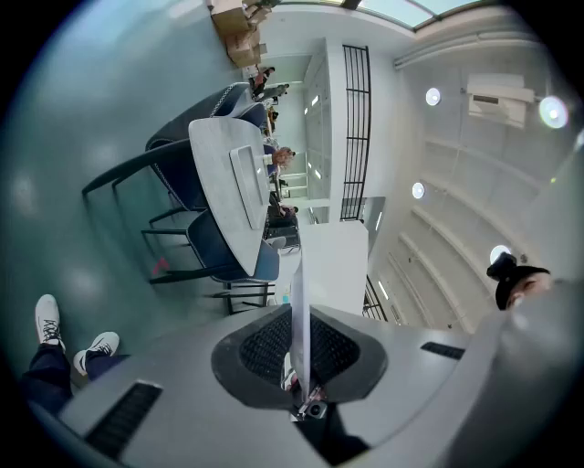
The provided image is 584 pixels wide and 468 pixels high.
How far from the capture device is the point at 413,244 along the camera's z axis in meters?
4.235

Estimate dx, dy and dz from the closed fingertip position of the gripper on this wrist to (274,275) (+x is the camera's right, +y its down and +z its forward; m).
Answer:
(-0.142, 0.222, 0.805)

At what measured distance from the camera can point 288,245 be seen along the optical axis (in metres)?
3.597

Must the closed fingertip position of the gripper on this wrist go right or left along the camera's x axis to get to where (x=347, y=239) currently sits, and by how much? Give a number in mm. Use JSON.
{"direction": "right", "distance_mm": 1568}

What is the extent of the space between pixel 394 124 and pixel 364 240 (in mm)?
3882

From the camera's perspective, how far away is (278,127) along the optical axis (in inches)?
199.01

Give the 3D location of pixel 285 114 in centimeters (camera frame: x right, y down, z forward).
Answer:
(-37.1, -511.4, 475.5)

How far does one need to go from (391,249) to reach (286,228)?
5.058 metres

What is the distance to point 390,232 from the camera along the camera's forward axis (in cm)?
510.1

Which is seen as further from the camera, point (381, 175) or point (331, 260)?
point (381, 175)

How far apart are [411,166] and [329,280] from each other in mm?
4802

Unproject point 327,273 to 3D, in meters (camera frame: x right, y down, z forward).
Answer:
(0.849, 0.985, 3.406)

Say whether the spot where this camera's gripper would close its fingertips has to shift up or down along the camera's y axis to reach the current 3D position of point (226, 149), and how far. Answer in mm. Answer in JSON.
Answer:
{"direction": "up", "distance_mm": 375}

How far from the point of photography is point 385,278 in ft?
18.649

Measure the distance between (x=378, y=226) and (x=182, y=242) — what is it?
6.068 metres

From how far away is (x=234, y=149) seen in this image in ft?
1.535

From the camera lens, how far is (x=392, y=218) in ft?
15.692

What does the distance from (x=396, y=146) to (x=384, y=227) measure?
119.60 inches

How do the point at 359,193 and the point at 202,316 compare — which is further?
the point at 359,193

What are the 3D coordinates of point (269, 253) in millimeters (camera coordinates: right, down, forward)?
(-187, 142, 1046)

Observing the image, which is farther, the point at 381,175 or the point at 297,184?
the point at 297,184

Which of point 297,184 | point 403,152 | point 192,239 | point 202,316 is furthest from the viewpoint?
point 297,184

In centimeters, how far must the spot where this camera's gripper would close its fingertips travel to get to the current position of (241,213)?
53.4

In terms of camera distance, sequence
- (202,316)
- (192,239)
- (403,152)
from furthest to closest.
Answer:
(403,152) → (202,316) → (192,239)

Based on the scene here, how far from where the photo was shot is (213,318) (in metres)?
1.206

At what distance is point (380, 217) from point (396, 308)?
383.2 centimetres

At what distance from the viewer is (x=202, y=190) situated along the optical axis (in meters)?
0.325
